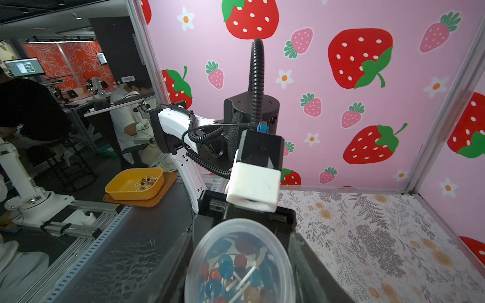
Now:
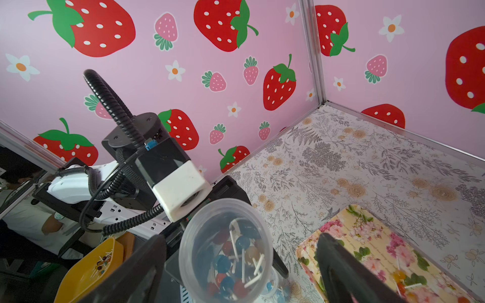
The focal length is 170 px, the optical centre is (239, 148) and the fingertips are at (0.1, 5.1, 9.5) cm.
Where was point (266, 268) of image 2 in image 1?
out of view
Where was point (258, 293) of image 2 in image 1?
out of view
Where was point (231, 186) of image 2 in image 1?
[289, 223]
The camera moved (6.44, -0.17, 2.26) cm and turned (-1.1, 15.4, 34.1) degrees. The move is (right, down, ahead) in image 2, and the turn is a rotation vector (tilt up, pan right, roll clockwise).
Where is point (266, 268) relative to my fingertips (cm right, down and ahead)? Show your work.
Match in image 1: out of view, so can't triangulate
Depth: about 10.6 cm
Right of the camera: about 1.7 cm
Down from the camera: about 7.0 cm
Offset = (right, down, depth) - fingertips = (1.7, 7.0, 10.6) - (0.1, 5.1, 9.5) = (1.6, 1.9, 1.1) cm
Between the fingers? no
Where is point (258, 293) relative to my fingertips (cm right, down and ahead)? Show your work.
Match in image 1: out of view, so can't triangulate
Depth: about 9.7 cm
Right of the camera: about 1.1 cm
Down from the camera: about 7.8 cm
Offset = (right, down, depth) - fingertips = (1.1, 7.8, 9.7) - (0.1, 5.1, 9.5) = (1.0, 2.7, 0.2) cm
Between the fingers? no
